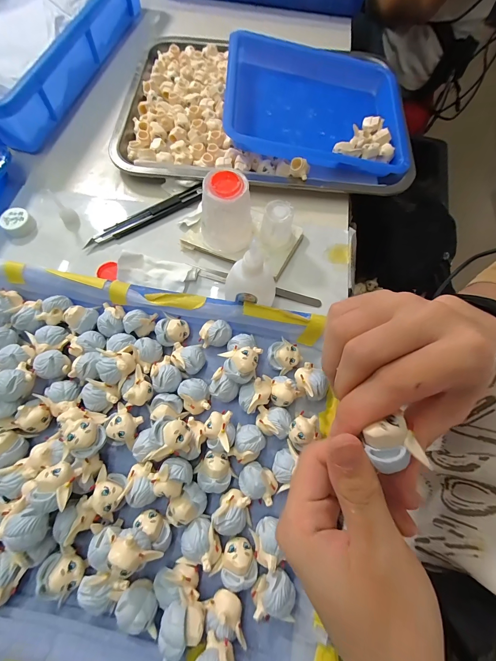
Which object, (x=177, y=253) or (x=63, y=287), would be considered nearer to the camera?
(x=63, y=287)

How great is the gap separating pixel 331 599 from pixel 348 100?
496 millimetres

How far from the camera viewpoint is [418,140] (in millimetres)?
607

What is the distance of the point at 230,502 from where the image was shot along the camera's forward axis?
0.204m

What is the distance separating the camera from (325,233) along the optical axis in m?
0.318

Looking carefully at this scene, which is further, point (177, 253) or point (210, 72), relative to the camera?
point (210, 72)

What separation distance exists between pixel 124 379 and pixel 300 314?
154 mm

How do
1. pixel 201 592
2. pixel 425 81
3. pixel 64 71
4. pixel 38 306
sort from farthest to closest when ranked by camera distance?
pixel 425 81 > pixel 64 71 > pixel 38 306 > pixel 201 592

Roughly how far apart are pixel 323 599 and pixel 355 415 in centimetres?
7.6

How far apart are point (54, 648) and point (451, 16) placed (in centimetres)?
112.6

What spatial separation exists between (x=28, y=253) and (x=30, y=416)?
17.8 cm

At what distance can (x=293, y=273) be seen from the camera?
297mm

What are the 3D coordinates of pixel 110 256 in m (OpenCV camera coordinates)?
(-0.144, -0.078, 0.299)

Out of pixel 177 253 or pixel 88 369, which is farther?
pixel 177 253

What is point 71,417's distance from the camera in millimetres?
211

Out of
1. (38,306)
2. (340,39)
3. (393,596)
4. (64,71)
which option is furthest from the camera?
(340,39)

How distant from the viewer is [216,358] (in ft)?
0.854

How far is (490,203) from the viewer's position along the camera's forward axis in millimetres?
1258

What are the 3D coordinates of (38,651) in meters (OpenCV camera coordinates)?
(-0.121, 0.185, 0.167)

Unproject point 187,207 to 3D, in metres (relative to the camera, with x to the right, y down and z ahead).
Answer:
(-0.068, -0.139, 0.319)

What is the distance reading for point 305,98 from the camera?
35.6 centimetres

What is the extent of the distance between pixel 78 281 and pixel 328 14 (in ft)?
1.954

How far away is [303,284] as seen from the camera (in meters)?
0.293
